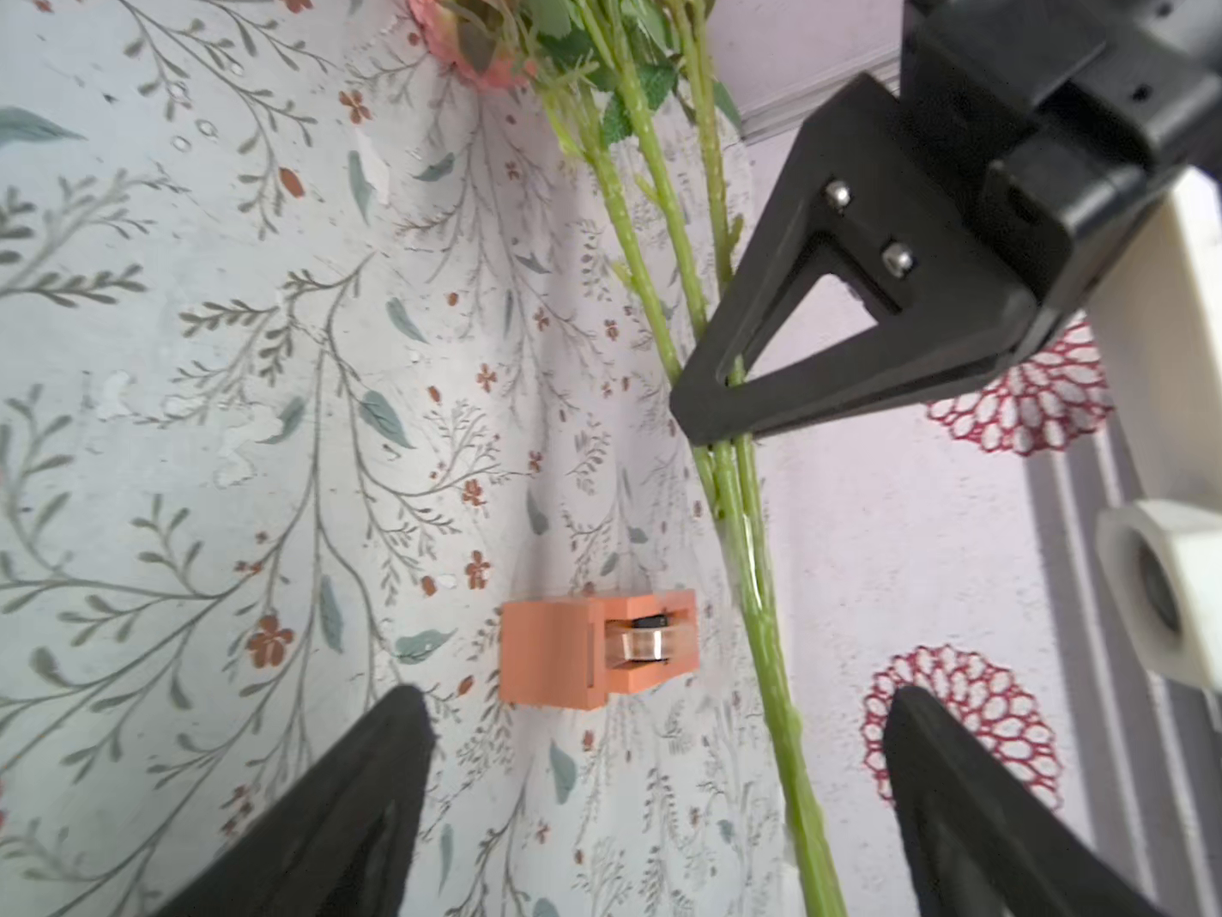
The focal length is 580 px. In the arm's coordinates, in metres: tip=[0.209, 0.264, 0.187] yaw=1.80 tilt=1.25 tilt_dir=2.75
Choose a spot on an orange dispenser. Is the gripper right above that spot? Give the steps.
Orange dispenser: at (583, 649)
Going straight down, the gripper lands at: (161, 692)
Offset right in the image ≈ 0.140 m
Offset up in the image ≈ 0.016 m
Image right, in the arm's axes = (cos(yaw), sin(yaw)) = (cos(1.80), sin(1.80)) = (-0.227, 0.974)
Image up, in the arm's axes = (-sin(yaw), cos(yaw)) = (-0.974, -0.227)
Move = offset right × image right + offset up × image up = 0.140 × (-0.227, 0.974) + 0.016 × (-0.974, -0.227) = (-0.047, 0.133) m
Target = tip + move = (0.209, 0.264) + (-0.047, 0.133) = (0.162, 0.397) m
Length of the move = √((-0.047)² + 0.133²) = 0.141 m
Lined up (within 0.02 m)? 0.141 ≥ 0.02, so no
